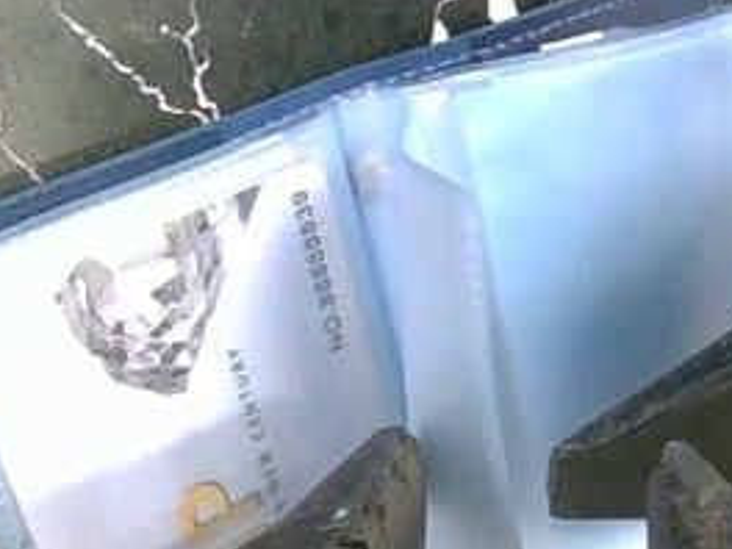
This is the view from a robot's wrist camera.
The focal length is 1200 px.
From the camera, how far is the point at (x=278, y=187)? 16.7 cm
depth of the point at (x=719, y=428) 16.5 cm
How much is the distance from the point at (x=278, y=187) to the point at (x=666, y=220)? 6.2 cm
